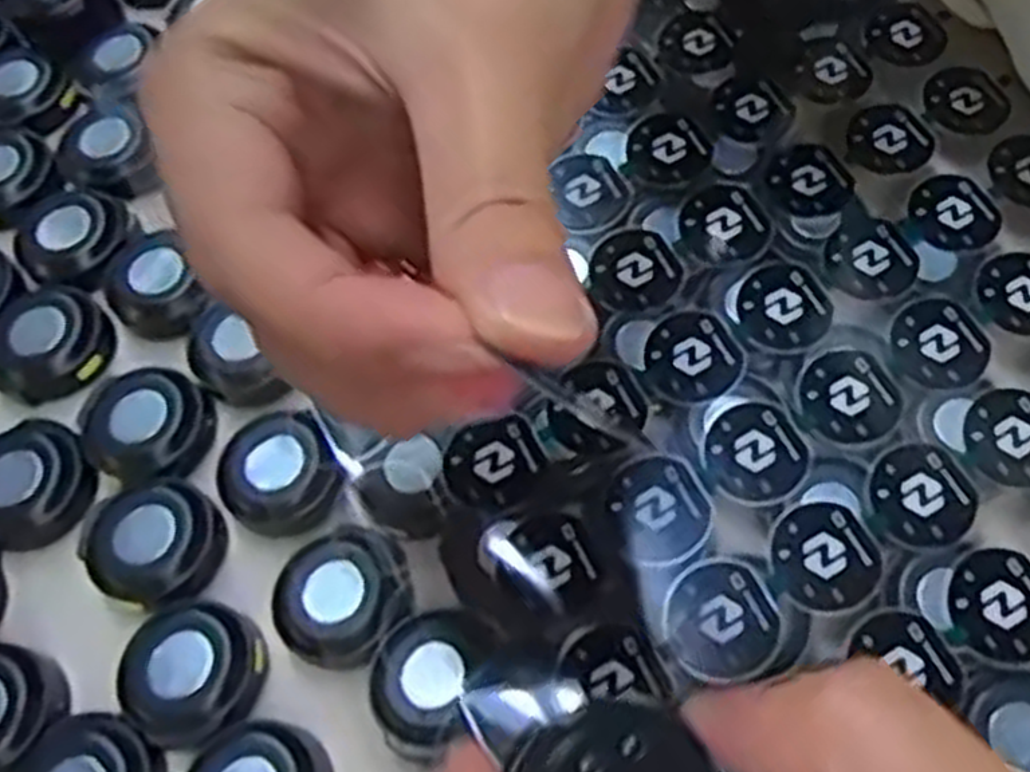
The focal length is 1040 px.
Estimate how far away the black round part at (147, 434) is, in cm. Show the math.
Edges: (79, 426), (216, 426)
Physical size ≈ 3.4 cm
Size in pixels = 216 - 79 = 137 px
Depth = focal length * physical size / size in pixels = 1040 * 3.4 / 137 = 25.8 cm
